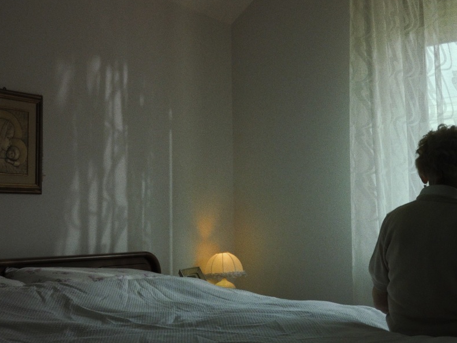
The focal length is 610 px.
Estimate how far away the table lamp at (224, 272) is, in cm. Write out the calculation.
Edge pixels: (205, 265), (235, 287)
Actual span ≈ 25.8 cm
Span in pixels = √((235 − 205)² + (287 − 265)²) = 37 px
Distance = focal length × actual span / span in pixels = 610 × 25.8 / 37 = 425.4 cm
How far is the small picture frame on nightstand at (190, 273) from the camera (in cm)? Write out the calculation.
Edge pixels: (178, 271), (204, 275)
Actual span ≈ 17.7 cm
Span in pixels = √((204 − 178)² + (275 − 271)²) = 26 px
Distance = focal length × actual span / span in pixels = 610 × 17.7 / 26 = 415.3 cm
